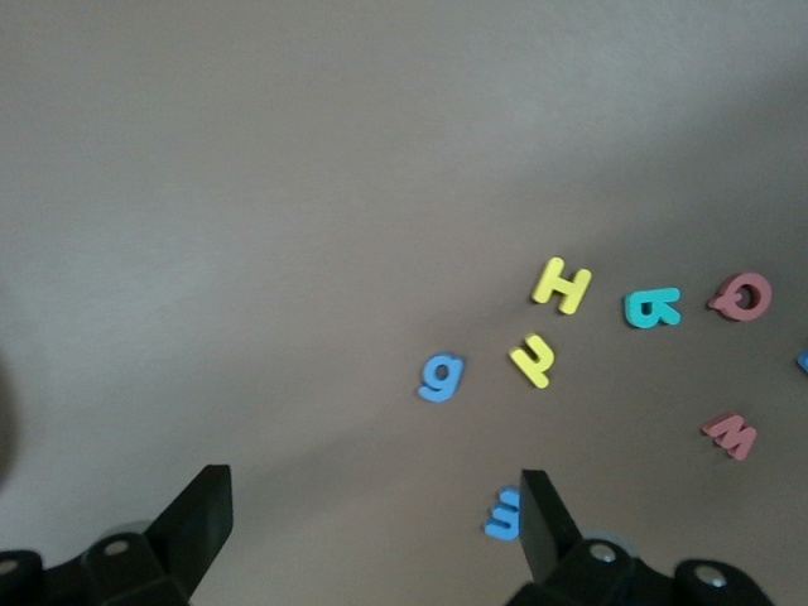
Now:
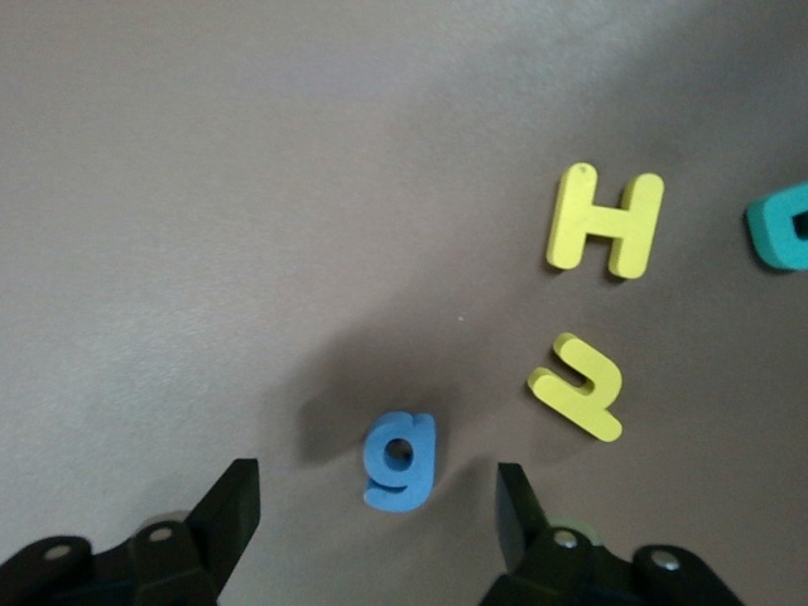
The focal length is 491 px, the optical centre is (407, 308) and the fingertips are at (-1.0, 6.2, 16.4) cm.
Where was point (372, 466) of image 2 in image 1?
[427, 375]
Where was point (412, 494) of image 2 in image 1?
[443, 393]
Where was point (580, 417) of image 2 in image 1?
[530, 373]
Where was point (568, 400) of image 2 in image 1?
[526, 364]
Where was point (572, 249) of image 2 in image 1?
[545, 294]
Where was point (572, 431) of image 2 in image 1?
[525, 380]
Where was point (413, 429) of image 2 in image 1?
[451, 362]
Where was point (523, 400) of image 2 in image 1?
[505, 360]
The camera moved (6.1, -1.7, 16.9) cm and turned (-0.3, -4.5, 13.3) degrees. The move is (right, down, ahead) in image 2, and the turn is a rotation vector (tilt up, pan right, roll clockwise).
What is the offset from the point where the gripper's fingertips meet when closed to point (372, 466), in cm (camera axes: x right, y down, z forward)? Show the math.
Same point in image 1: (427, 375)
Lens distortion: small
Corrected for the turn = (427, 375) rotated by (0.3, 4.5, -13.3) degrees = (480, 362)
Disparity in x = 480 - 372 = 108 px
Pixels from centre = 480 - 407 = 73 px
Depth = (focal length × move right - pixels from centre × move ahead) / disparity = (491 × 6.1 - 73 × 16.9) / 108 = (2995.1 - 1233.7) / 108 = 1761.4 / 108 = 16.3 cm
Right of the camera = (x - centre x) × depth / focal length = (372 - 407) × 16.3 / 491 = -1.2 cm
Down from the camera = (y - centre y) × depth / focal length = (466 - 308) × 16.3 / 491 = 5.2 cm
From the fingertips = (right, down, depth) - fingertips = (-1.2, 5.2, 16.3) - (-1.0, 6.2, 16.4) = (-0.2, -1.0, -0.1) cm
Would the fingertips close on that exact spot? yes
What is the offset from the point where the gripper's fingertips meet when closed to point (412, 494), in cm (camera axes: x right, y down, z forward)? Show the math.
Same point in image 1: (443, 393)
Lens distortion: small
Corrected for the turn = (443, 393) rotated by (0.3, 4.5, -13.3) degrees = (500, 376)
Disparity in y = 376 - 494 = -118 px
Pixels from centre = 376 - 308 = 68 px
Depth = (focal length × move down - pixels from centre × move ahead) / disparity = (491 × (-1.7) - 68 × 16.9) / (-118) = (-834.7 - 1149.2) / (-118) = -1983.9 / (-118) = 16.8 cm
Right of the camera = (x - centre x) × depth / focal length = (412 - 407) × 16.8 / 491 = 0.2 cm
Down from the camera = (y - centre y) × depth / focal length = (494 - 308) × 16.8 / 491 = 6.4 cm
From the fingertips = (right, down, depth) - fingertips = (0.2, 6.4, 16.8) - (-1.0, 6.2, 16.4) = (1.2, 0.2, 0.4) cm
Would the fingertips close on that exact spot? yes
